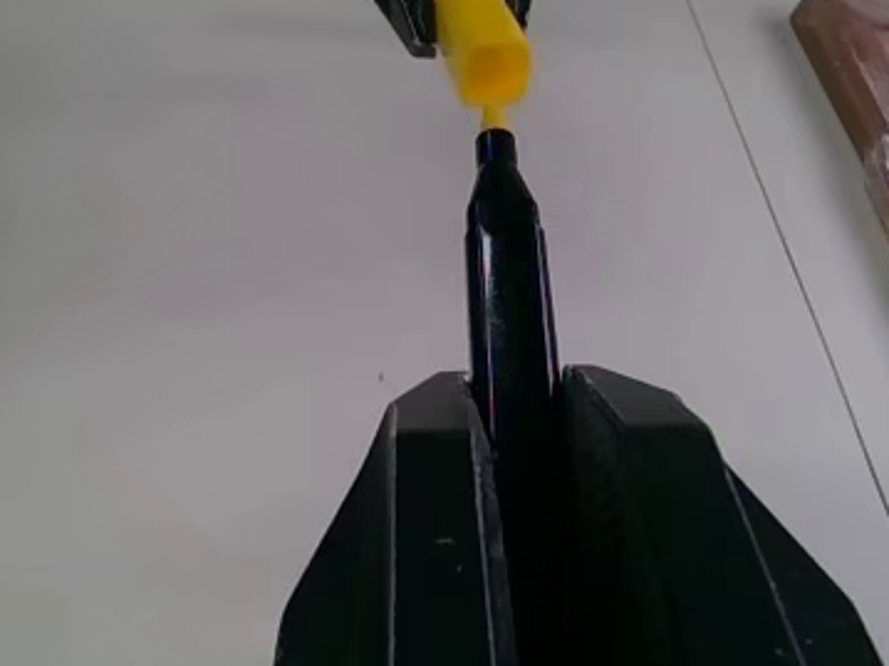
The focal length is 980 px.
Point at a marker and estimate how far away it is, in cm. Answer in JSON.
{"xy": [506, 273], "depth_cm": 10.1}
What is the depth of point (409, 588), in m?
0.062
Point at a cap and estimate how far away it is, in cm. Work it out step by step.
Location: (481, 28)
Opposite edges: (440, 45), (513, 15)
Apparent span = √((513 − 440)² + (45 − 15)²) = 79 px
Real span ≈ 1.1 cm
Distance = focal length × real span / apparent span = 980 × 1.1 / 79 = 13.6 cm
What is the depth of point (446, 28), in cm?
14.1
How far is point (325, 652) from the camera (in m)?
0.063
